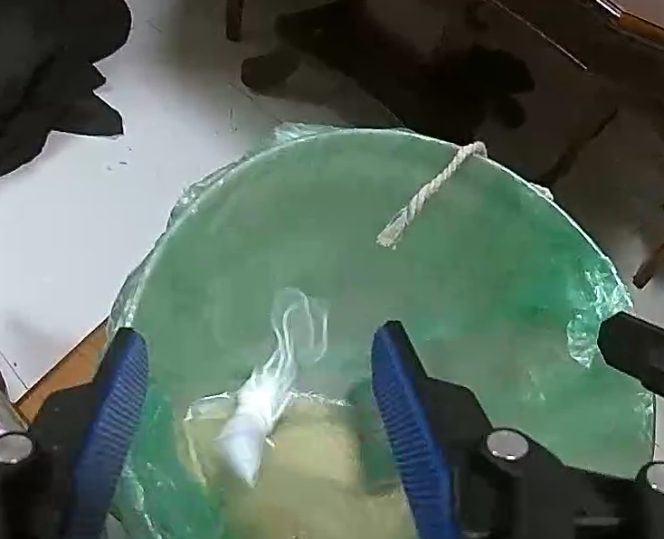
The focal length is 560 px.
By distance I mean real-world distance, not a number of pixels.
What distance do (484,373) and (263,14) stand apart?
4.622 feet

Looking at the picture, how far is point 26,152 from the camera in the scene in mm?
1039

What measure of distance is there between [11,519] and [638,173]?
180.0cm

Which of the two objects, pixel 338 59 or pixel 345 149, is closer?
pixel 345 149

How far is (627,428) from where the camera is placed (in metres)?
0.236

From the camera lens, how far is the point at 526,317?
30.7 centimetres

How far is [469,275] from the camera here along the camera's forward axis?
1.057 ft

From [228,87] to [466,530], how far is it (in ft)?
4.379

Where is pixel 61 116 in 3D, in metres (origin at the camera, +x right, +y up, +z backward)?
(-0.604, 0.337, -1.101)

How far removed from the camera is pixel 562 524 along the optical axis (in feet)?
0.216

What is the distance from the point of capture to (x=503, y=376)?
318mm

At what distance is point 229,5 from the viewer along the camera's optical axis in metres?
1.297

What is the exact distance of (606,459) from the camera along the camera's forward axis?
0.773 feet

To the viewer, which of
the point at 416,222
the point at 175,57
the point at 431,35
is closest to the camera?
the point at 416,222

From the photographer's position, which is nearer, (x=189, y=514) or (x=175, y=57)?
(x=189, y=514)

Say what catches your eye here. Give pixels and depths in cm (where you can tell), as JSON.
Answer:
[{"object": "white string", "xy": [427, 193]}, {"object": "yellowish crumpled wad", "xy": [319, 524], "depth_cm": 30.0}, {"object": "green liner", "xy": [219, 189], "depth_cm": 22.9}]

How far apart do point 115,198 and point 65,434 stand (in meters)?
1.078

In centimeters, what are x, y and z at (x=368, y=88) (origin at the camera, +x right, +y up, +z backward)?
(8.3, 38.1, -113.1)
